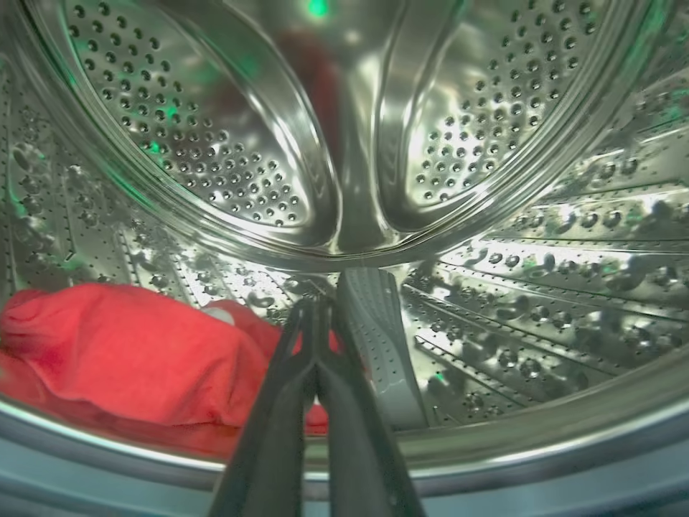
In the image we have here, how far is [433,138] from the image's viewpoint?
341 mm

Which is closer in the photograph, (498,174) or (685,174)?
(685,174)

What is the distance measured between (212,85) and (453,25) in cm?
20.8

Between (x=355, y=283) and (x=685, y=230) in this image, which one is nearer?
(x=685, y=230)

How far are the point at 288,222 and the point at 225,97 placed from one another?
0.132 metres

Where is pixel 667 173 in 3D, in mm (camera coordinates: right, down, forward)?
(214, -57, 241)

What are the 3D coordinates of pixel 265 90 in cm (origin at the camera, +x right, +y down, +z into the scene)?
(-7.0, -15.1, 31.3)

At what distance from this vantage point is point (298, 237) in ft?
1.232

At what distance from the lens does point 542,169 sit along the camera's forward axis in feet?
1.032

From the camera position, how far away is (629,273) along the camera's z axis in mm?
236

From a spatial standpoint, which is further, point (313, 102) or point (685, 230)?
point (313, 102)

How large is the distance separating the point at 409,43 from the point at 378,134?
0.076 metres

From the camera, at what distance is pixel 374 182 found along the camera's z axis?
35.4 centimetres

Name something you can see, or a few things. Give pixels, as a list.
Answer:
- steel perforated drum (536, 237)
- grey ridged paddle (379, 345)

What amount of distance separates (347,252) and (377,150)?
109 millimetres

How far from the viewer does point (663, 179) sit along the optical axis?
24.2 centimetres

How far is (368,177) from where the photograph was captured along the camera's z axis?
0.351 m

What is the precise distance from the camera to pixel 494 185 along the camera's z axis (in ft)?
1.104
